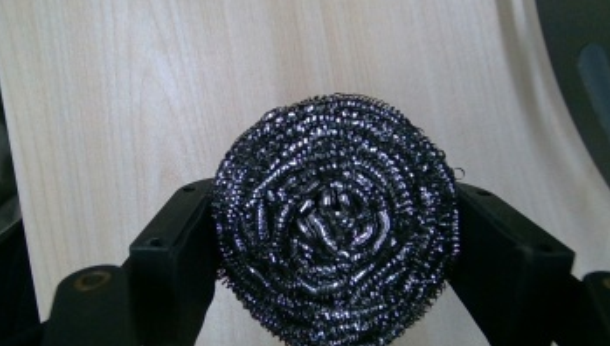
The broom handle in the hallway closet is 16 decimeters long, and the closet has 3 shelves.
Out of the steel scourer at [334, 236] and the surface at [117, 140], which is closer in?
steel scourer at [334, 236]
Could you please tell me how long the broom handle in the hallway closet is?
The broom handle is 16 decimeters long.
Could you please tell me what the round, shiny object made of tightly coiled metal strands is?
A steel wool scrubber.
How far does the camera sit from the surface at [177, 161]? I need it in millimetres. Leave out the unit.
162
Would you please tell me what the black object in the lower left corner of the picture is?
It is one of the gripper's fingers.
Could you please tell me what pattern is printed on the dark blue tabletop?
The tabletop is actually a light beige with a wood grain look, not dark blue.
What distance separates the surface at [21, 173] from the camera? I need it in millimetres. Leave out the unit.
164
